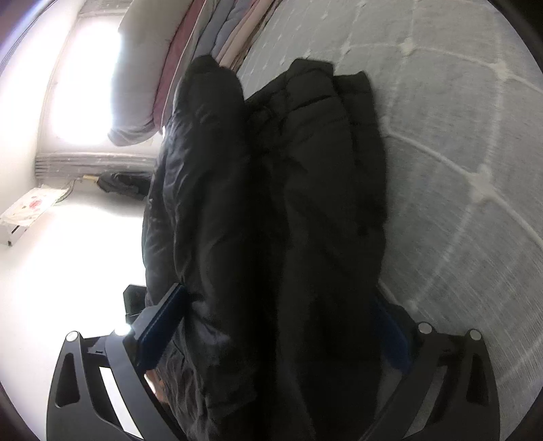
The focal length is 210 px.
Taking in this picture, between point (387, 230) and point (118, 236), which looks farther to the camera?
point (118, 236)

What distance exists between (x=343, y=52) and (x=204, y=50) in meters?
0.49

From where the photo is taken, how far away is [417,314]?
0.07 m

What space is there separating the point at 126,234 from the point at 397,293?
184.6 cm

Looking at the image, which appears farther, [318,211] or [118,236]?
[118,236]

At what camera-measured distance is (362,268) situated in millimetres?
92

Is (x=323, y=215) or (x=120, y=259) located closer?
(x=323, y=215)

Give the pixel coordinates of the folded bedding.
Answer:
(203, 41)

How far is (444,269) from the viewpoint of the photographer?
6.8 centimetres

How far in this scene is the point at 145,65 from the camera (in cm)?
38.6

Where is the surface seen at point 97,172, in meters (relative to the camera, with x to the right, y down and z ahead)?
(-1.688, -0.503, 1.516)

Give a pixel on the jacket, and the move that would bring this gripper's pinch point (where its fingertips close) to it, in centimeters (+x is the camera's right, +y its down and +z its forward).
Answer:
[305,203], offset (1.5, -4.6, -3.4)

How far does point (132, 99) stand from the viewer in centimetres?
46.3

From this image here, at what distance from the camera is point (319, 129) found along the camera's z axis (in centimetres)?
9.6

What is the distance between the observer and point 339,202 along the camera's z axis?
0.299 ft

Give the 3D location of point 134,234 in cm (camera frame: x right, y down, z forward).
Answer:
(-112.6, 8.3, 149.9)

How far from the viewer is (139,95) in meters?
0.46

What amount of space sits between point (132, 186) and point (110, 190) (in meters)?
0.25
